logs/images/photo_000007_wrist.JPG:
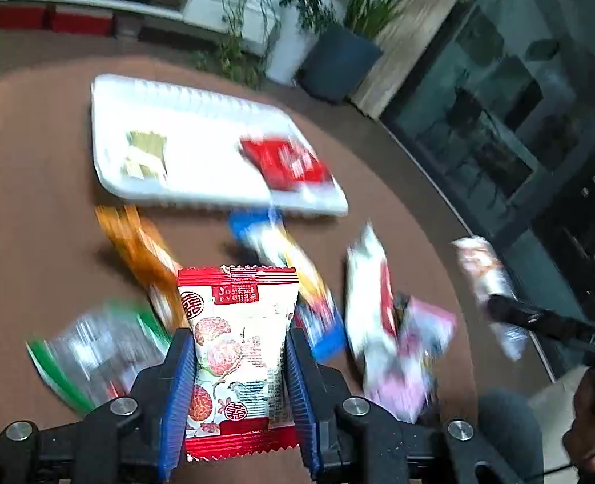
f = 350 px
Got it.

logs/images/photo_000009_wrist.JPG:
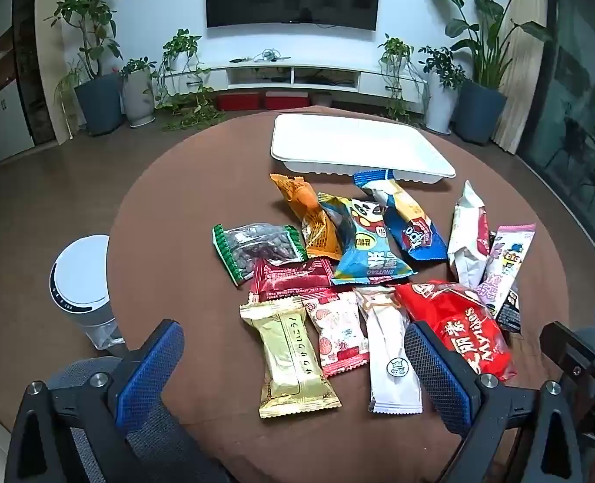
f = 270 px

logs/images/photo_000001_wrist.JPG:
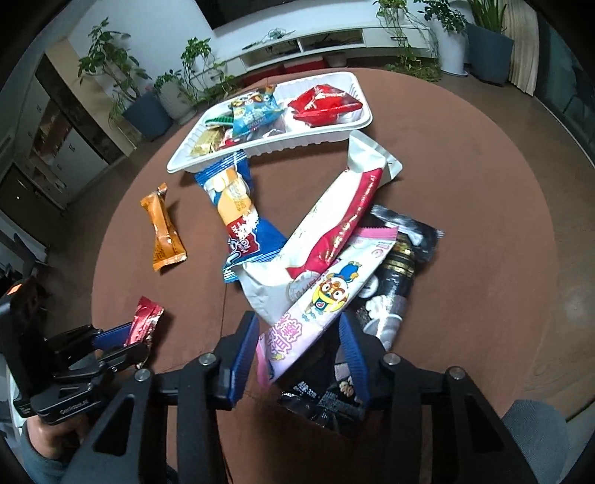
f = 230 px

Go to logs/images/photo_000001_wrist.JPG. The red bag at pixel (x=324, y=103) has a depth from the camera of 0.21 m.
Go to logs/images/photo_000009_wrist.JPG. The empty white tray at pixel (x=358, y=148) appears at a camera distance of 0.46 m.
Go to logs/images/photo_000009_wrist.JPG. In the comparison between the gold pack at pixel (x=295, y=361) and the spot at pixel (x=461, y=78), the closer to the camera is the gold pack at pixel (x=295, y=361).
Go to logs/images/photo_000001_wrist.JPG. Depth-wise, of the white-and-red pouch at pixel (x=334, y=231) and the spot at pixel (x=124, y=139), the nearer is the white-and-red pouch at pixel (x=334, y=231).
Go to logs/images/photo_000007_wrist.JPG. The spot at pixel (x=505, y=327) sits 0.22 m from the camera.
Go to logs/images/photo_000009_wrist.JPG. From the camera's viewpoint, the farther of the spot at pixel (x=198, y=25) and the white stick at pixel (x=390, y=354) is the spot at pixel (x=198, y=25).
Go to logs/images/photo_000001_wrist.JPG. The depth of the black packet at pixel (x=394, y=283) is 0.12 m.
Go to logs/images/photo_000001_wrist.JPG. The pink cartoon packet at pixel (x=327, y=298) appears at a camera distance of 0.12 m.
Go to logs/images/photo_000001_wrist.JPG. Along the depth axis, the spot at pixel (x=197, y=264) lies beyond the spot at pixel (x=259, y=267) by 0.05 m.
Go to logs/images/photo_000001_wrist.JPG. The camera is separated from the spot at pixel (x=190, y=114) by 1.63 m.
